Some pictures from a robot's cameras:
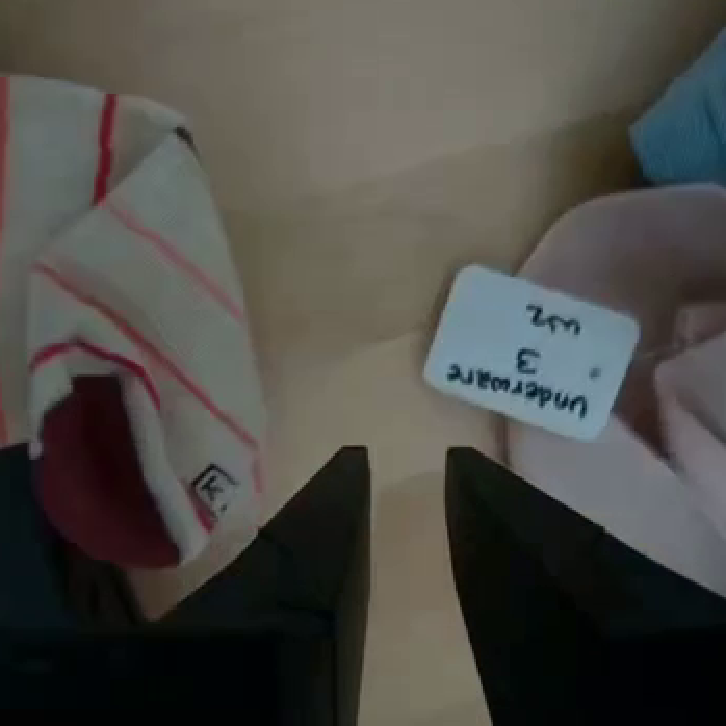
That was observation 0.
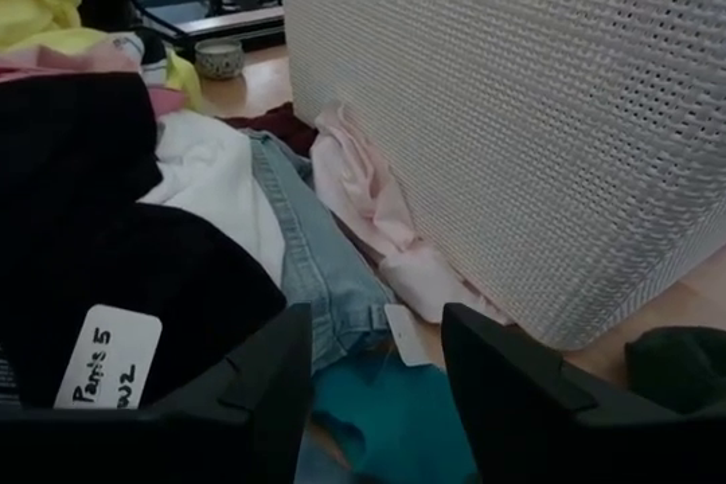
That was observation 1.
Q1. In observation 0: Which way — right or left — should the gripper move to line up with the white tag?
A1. right

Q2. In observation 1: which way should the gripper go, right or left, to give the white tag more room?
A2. right

